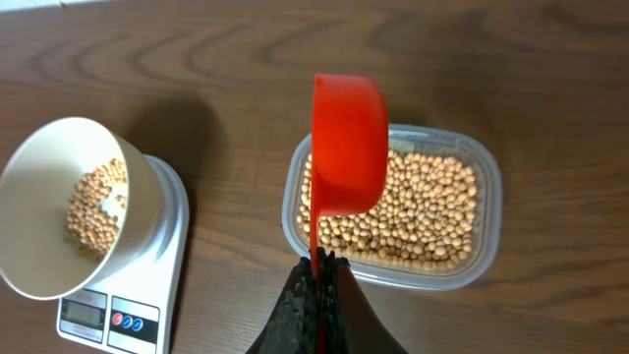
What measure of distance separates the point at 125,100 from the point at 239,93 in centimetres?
17.3

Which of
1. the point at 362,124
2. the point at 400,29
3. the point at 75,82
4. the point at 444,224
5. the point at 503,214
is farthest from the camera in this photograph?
the point at 75,82

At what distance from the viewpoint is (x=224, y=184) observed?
1.204ft

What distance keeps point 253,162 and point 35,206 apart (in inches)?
9.19

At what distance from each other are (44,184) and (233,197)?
20.1 centimetres

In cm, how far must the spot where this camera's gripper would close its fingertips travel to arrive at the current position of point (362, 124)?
5.3

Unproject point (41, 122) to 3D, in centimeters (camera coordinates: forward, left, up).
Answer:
(46.9, 40.1, 7.9)

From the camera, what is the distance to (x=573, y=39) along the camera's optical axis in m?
0.299

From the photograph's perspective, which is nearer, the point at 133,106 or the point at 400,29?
the point at 400,29

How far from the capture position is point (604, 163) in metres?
0.271

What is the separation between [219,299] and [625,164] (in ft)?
1.304

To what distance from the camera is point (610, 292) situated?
0.829 feet

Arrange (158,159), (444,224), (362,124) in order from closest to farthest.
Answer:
(362,124) → (444,224) → (158,159)

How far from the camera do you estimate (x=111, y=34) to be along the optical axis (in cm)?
46.3

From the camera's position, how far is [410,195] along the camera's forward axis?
266 millimetres

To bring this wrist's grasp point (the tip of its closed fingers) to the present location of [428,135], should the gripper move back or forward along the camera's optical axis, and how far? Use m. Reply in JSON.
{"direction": "forward", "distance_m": 0.152}

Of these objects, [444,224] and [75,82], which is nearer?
[444,224]

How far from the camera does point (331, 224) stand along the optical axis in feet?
0.866

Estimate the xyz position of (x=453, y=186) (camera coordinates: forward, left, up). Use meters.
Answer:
(0.259, -0.116, -0.009)

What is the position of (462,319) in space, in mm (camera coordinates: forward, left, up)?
(277, -132, -126)

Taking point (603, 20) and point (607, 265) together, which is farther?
point (603, 20)

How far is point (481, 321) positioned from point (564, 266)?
8.2 centimetres

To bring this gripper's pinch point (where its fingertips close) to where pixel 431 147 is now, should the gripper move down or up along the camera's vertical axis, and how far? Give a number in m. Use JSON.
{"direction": "up", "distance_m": 0.057}

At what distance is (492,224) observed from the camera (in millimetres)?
225

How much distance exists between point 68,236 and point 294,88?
0.301 meters

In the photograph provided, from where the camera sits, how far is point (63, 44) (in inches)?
19.23

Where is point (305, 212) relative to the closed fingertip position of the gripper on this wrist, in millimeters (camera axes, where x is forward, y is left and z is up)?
(172, 5, 4)
